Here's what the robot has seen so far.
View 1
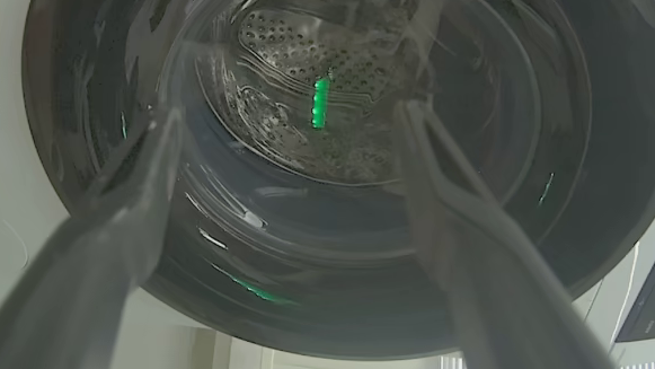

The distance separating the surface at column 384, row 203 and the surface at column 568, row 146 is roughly 0.184 m.
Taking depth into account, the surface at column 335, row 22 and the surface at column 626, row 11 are 0.210 m apart.
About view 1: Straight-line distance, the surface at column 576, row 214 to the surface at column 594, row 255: 0.043 m.
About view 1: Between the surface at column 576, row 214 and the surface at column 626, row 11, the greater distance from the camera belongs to the surface at column 576, row 214.
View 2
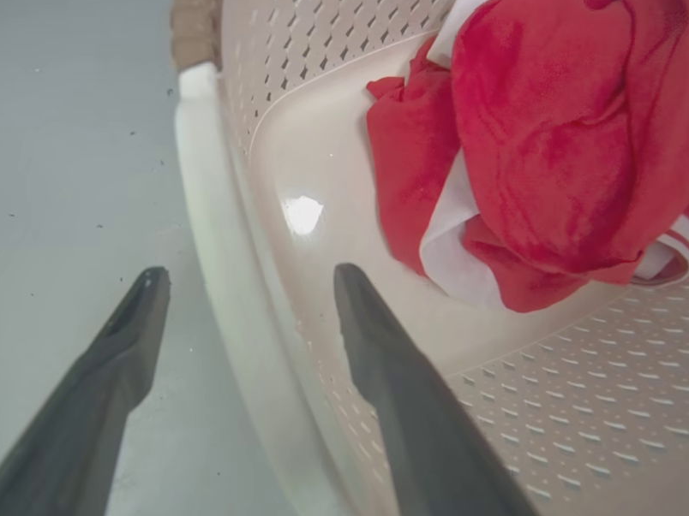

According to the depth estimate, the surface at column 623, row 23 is 0.208 m from the camera.
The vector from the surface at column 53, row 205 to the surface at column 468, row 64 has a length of 0.239 m.
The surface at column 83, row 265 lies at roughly 0.223 m from the camera.
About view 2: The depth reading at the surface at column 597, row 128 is 0.218 m.
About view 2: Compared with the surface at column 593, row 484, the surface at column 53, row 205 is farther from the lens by 0.040 m.
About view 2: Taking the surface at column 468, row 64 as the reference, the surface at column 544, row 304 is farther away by 0.055 m.
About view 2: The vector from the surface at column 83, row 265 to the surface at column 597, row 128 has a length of 0.276 m.
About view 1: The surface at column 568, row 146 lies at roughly 0.423 m from the camera.
